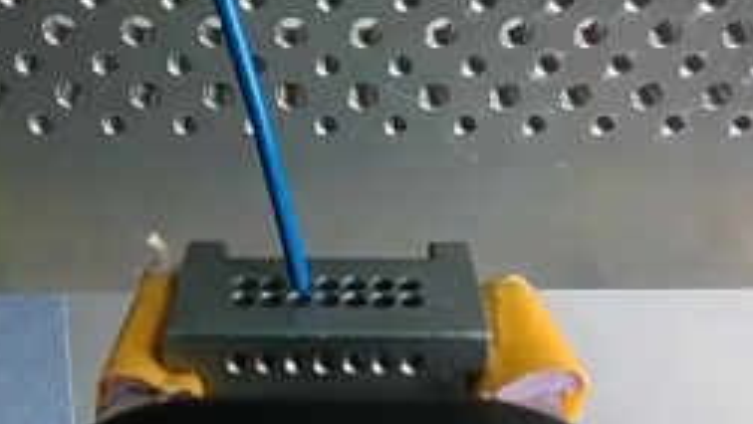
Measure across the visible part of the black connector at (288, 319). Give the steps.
Physical size ≈ 4.1 cm
Endpoints: (168, 319), (482, 319)
Size in the image = 482 - 168 = 314 px
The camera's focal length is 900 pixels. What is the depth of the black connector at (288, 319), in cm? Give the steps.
Depth = focal length * physical size / size in the image = 900 * 4.1 / 314 = 11.8 cm
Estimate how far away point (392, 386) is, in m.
0.12
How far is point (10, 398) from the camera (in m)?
0.46
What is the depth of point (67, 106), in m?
0.25
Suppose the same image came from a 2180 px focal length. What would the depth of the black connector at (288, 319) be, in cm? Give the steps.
Depth = focal length * physical size / size in the image = 2180 * 4.1 / 314 = 28.5 cm
